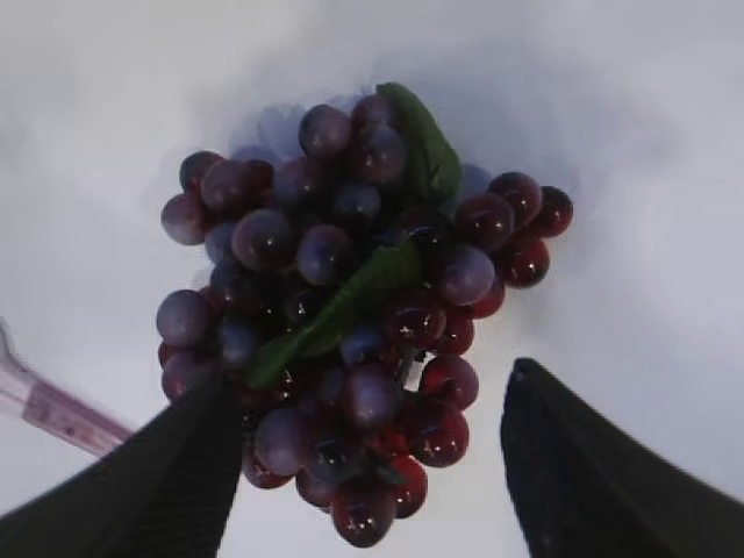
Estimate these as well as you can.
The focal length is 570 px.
The distance from the gripper fingertips to the grapes near (x=350, y=302) is what? Roughly is fine.
40 mm
